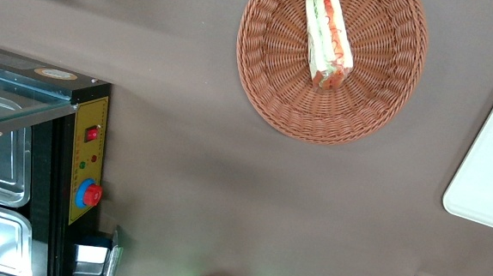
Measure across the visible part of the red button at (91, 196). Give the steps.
Real size ≈ 4.0 cm
Edge pixels: (89, 206), (95, 185)
Size in the image = √((95 - 89)² + (206 - 185)²) = 22 px
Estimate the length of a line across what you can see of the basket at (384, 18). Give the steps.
Real size ≈ 29.2 cm
Edge pixels: (237, 55), (425, 55)
Size in the image = 425 - 237 = 188 px
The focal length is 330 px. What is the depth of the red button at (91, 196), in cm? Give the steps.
Distance from the camera = focal length · real size / size in the image = 330 · 4.0 / 22 = 60.0 cm
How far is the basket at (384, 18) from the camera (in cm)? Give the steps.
Distance from the camera = focal length · real size / size in the image = 330 · 29.2 / 188 = 51.3 cm
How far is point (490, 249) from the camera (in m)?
0.683
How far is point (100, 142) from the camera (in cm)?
62.4
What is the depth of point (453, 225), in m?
0.670
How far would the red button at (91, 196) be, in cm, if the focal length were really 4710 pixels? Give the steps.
Distance from the camera = focal length · real size / size in the image = 4710 · 4.0 / 22 = 856.4 cm
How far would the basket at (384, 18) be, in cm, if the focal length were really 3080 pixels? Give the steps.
Distance from the camera = focal length · real size / size in the image = 3080 · 29.2 / 188 = 478.4 cm
